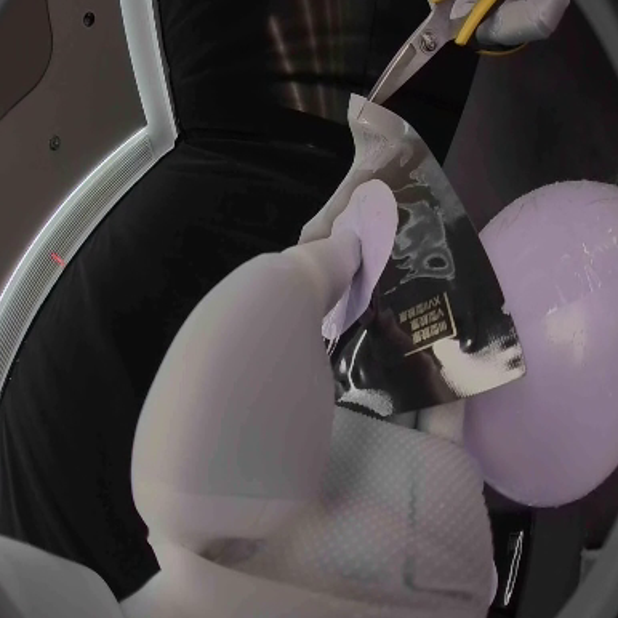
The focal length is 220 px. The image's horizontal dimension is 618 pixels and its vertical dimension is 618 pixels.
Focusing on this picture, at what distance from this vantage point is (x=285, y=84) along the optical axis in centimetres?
87.2

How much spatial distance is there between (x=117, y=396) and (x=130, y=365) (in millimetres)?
101

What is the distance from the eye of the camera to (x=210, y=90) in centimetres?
96.4

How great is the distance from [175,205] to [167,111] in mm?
714

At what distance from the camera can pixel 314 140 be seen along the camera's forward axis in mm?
1053

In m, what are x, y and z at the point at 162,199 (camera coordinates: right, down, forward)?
(-0.818, -0.492, 0.979)

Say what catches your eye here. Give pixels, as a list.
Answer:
- packet (423, 290)
- balloon (580, 348)

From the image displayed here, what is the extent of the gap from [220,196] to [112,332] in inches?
28.29

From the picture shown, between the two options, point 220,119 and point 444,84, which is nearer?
point 444,84

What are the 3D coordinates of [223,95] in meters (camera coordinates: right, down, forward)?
(-0.494, -1.017, 0.974)

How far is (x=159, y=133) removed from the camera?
1079mm

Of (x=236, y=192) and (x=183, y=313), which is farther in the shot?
(x=236, y=192)

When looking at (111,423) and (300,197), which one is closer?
(111,423)

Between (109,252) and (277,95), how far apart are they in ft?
3.661

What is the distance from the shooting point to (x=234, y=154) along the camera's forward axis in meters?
1.121

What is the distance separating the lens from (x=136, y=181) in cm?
105.5

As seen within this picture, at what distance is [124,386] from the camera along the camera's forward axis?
565 millimetres

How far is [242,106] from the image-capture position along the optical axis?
1008 millimetres
